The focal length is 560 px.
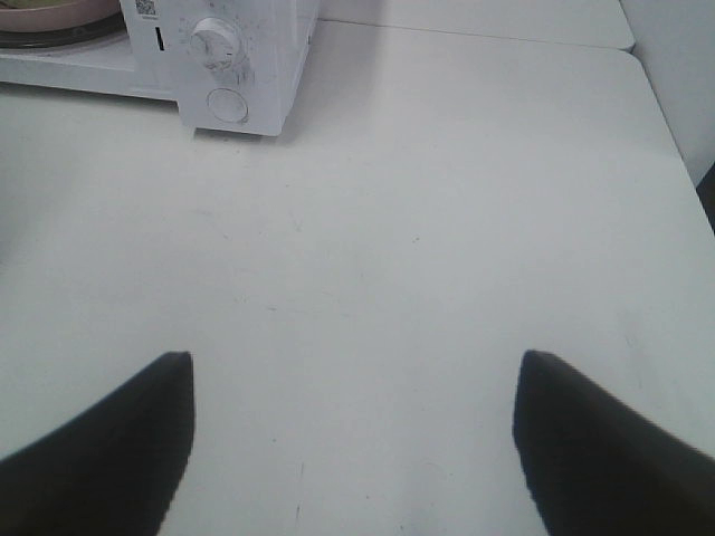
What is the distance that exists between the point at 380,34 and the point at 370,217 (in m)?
0.299

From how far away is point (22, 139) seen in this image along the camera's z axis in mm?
520

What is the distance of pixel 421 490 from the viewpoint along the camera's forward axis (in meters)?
0.340

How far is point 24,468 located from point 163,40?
0.440 metres

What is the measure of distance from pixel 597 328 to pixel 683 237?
0.461ft

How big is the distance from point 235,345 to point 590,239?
0.307 m

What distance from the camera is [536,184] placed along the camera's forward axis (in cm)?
51.9

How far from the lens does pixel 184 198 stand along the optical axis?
48.4 centimetres

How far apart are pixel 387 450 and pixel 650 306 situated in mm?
239

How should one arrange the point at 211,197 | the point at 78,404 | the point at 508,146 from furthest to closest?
the point at 508,146
the point at 211,197
the point at 78,404

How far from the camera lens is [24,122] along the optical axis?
534 mm

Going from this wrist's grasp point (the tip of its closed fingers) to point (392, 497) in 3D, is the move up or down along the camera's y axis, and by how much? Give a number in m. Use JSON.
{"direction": "down", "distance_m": 0.120}

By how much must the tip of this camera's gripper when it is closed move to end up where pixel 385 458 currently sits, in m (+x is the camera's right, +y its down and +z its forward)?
(0.018, 0.102, 0.231)

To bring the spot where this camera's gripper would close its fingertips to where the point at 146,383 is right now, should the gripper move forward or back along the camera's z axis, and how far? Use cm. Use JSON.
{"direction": "back", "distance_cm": 2.2}

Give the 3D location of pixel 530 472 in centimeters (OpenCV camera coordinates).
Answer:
(3.5, 4.6, 11.4)

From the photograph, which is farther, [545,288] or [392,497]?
[545,288]

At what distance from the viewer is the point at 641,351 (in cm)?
41.0

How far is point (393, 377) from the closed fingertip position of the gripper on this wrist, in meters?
0.273

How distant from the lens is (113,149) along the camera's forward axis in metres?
0.518

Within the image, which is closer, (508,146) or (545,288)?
(545,288)

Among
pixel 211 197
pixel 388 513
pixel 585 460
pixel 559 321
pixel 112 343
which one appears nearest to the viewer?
pixel 585 460

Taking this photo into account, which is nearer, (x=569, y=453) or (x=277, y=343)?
(x=569, y=453)

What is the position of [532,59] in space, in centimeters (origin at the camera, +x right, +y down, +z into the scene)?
(20.4, -21.8, 65.6)

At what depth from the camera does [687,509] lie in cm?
6.5

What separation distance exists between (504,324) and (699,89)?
1.056ft

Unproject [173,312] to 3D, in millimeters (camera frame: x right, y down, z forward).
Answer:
(-134, 48, 410)

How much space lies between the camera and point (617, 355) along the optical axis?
16.01 inches
